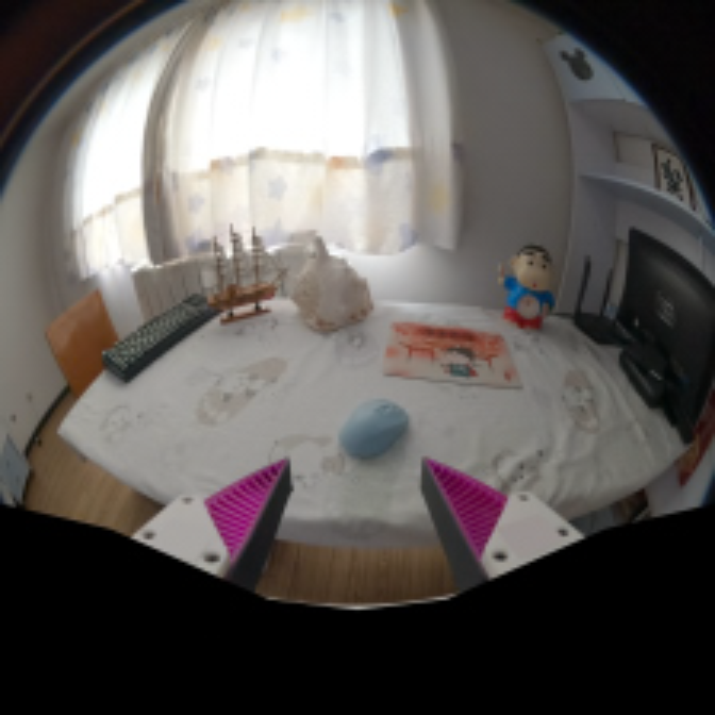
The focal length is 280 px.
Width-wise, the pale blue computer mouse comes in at 0.061 m.
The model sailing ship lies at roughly 0.605 m from the camera.
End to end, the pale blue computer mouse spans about 0.087 m.
